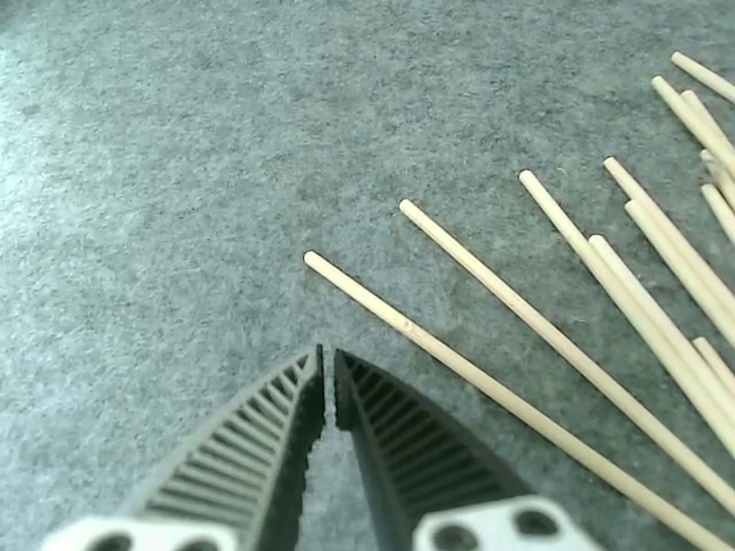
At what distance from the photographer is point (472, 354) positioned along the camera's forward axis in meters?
0.184

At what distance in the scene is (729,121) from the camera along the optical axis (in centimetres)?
22.2

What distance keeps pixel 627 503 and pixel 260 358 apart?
12.9 cm

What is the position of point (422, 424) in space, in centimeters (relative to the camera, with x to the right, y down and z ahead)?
(1.1, 2.9, 10.2)

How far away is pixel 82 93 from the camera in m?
0.277

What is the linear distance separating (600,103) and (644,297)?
99 millimetres

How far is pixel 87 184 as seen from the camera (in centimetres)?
24.4

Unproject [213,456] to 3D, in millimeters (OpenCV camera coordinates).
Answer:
(-27, 32, 91)

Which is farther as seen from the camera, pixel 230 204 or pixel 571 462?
pixel 230 204

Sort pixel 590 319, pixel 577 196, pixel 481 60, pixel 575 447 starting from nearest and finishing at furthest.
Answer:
pixel 575 447, pixel 590 319, pixel 577 196, pixel 481 60

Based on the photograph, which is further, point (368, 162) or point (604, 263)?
point (368, 162)

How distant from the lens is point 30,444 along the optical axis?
187 millimetres

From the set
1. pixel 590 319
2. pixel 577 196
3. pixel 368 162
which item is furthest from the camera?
pixel 368 162

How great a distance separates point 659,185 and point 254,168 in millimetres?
172

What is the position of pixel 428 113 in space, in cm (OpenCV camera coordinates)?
(3.0, -7.6, 24.2)

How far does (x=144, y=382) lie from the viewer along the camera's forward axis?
7.61 inches

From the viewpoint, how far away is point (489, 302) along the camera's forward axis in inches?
7.59

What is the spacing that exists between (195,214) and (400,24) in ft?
0.484

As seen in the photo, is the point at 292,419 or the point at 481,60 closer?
the point at 292,419

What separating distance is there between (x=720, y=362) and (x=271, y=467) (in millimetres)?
155

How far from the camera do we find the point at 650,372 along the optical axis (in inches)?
6.87

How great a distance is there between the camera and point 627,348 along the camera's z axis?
0.588 feet

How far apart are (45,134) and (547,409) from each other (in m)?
0.268
